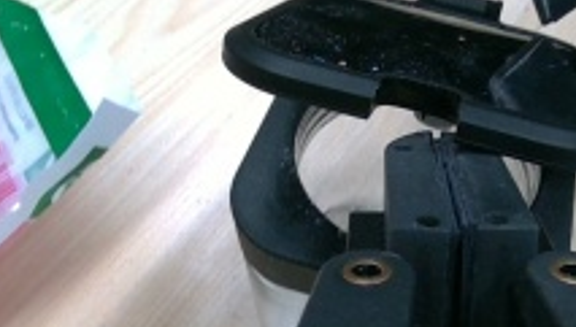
Comparing the point at (393, 266) with the point at (63, 39), the nearer to the camera is the point at (393, 266).
The point at (131, 244) is at a depth of 21.9 cm.
The picture puts the point at (187, 287) at a depth of 20.7 cm.
Of the point at (152, 131) and the point at (561, 279), the camera is farther from the point at (152, 131).
In camera coordinates, the point at (493, 171) has a depth of 9.5 cm.
